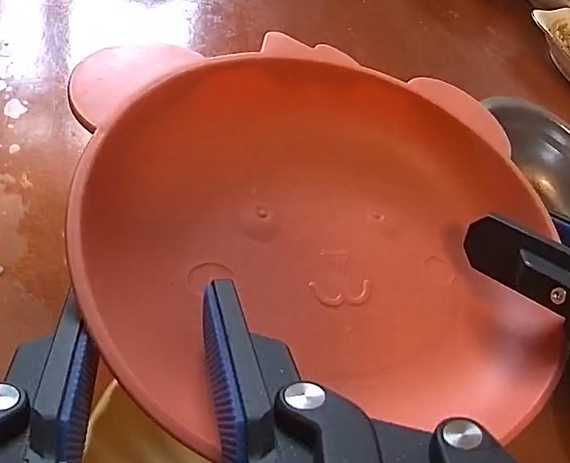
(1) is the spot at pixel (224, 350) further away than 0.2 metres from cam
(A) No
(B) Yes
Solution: (A) No
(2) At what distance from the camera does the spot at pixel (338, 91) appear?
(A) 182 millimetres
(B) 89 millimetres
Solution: (A) 182 millimetres
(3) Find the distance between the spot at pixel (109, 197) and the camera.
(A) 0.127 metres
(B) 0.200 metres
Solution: (A) 0.127 metres
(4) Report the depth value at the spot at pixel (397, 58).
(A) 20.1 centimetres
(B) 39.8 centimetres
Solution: (B) 39.8 centimetres
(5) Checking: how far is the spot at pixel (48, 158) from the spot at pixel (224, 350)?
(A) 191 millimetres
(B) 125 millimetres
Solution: (A) 191 millimetres
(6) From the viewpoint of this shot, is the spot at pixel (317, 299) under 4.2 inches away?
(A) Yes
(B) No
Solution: (B) No
